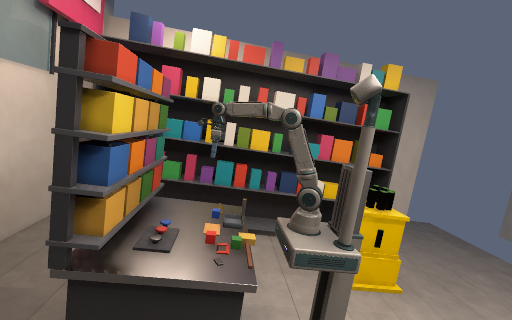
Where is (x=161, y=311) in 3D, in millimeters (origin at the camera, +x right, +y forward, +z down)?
(-381, 1033, 610)

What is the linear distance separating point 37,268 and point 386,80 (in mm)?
4099

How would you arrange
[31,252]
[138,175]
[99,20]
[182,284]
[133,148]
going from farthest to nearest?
[99,20] → [31,252] → [138,175] → [133,148] → [182,284]

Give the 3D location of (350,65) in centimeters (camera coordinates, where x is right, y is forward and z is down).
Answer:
(149.7, 406.2, -149.7)

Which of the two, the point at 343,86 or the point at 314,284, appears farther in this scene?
the point at 343,86

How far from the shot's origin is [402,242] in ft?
12.874

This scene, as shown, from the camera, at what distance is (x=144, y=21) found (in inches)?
113.04

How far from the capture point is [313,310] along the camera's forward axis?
1372 mm

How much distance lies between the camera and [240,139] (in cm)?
319.1

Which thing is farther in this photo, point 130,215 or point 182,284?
point 130,215

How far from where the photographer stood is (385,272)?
8.284 ft

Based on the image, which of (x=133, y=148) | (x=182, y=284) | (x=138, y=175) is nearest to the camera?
(x=182, y=284)

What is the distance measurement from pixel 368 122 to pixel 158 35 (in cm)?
275.1

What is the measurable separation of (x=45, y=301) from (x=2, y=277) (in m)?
0.486

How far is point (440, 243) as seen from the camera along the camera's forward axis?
414.6 centimetres

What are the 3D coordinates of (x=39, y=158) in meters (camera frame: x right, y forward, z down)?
(-2.286, 2.708, -0.016)

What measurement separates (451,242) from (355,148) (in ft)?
8.536

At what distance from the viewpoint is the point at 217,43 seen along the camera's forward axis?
2.975m

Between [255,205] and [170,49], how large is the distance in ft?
7.514

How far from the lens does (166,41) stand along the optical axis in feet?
12.232

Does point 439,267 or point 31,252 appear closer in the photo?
point 31,252

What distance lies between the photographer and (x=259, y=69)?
3.216m

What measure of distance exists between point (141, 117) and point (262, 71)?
236.4 cm
